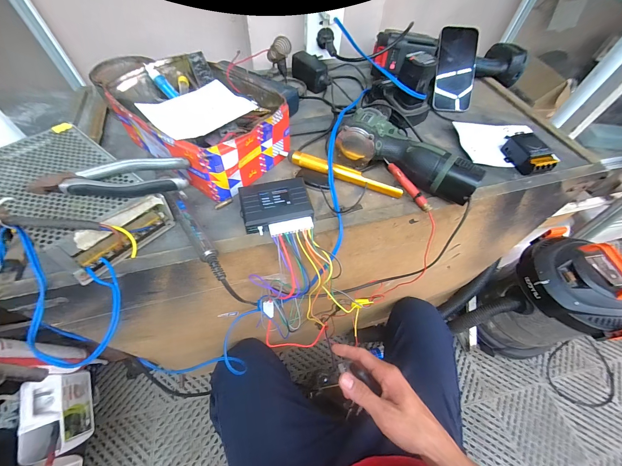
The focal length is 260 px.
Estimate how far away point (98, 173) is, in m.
0.279
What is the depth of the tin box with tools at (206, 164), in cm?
39.0
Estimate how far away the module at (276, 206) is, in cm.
33.3
